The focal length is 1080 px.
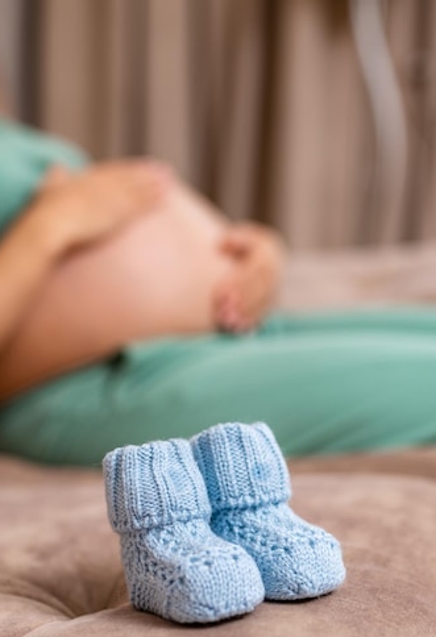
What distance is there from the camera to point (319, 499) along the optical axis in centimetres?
84

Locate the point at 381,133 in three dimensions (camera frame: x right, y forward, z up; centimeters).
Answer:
(39, 259, 44)

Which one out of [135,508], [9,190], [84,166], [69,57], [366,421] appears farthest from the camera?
[69,57]

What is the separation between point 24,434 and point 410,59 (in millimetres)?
1732

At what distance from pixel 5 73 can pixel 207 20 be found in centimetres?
50

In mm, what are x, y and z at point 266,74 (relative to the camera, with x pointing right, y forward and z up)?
(119, 2640, 597)

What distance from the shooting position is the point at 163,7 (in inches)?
101

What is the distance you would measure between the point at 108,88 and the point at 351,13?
0.60m

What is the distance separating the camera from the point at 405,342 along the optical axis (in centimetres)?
115

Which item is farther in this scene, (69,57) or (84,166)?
(69,57)

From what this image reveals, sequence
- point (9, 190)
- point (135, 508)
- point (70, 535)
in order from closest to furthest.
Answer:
point (135, 508) < point (70, 535) < point (9, 190)

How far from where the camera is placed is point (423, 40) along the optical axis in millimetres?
2576

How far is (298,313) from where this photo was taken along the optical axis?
147 centimetres

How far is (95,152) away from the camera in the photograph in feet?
8.65

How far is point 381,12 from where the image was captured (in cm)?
258

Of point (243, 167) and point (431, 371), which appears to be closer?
point (431, 371)

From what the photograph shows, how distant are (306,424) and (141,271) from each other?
0.34 m

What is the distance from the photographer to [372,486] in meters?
0.88

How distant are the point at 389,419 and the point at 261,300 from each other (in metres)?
0.39

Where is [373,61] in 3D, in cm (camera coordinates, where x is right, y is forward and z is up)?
(37, 257, 61)

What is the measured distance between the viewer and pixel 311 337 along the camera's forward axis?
4.12 ft

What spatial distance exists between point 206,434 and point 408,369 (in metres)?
0.48
